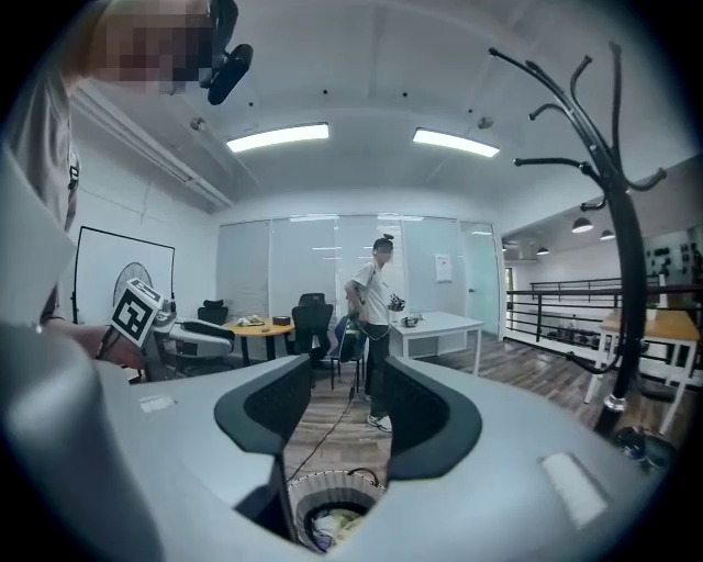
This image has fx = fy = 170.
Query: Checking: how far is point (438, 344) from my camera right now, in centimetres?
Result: Estimated at 235.7 centimetres.
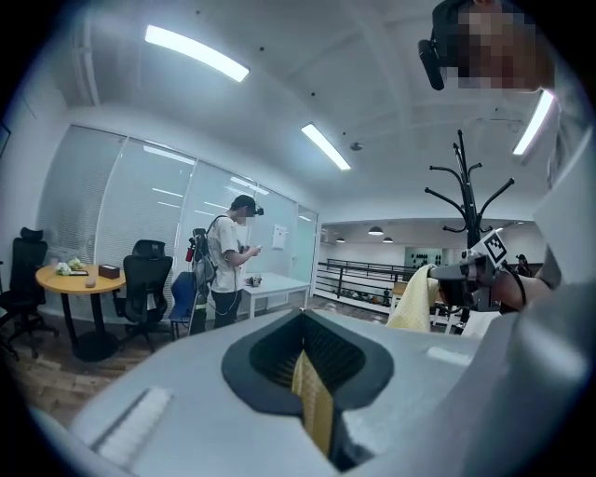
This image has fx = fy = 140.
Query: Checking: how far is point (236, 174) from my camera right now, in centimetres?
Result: Estimated at 203.8 centimetres.
